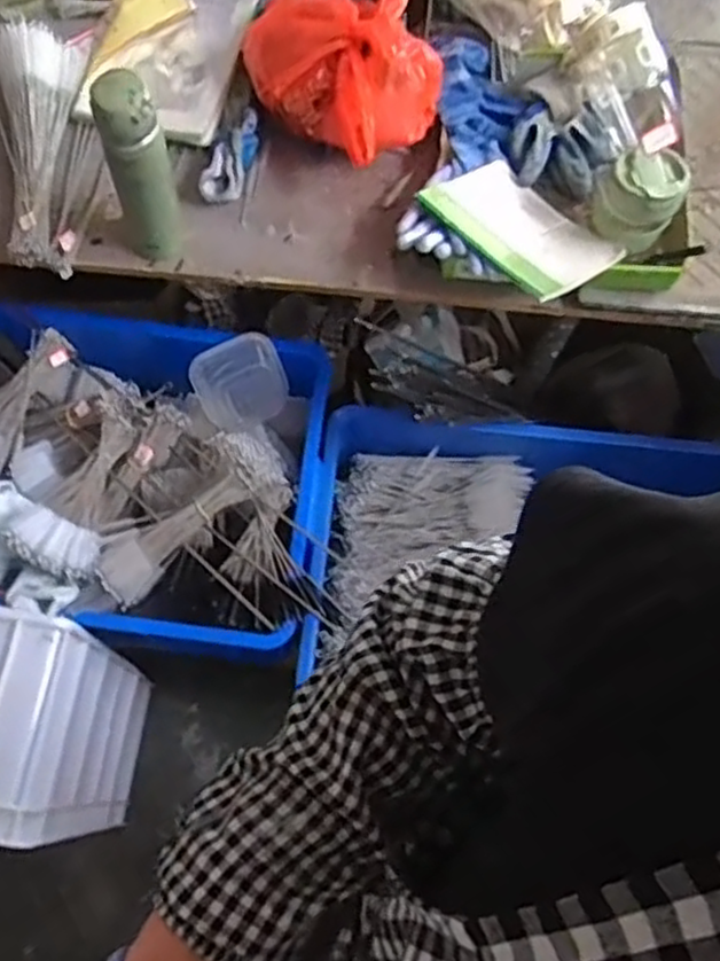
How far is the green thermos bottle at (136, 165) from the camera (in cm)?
87.5
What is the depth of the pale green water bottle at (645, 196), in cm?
88.7
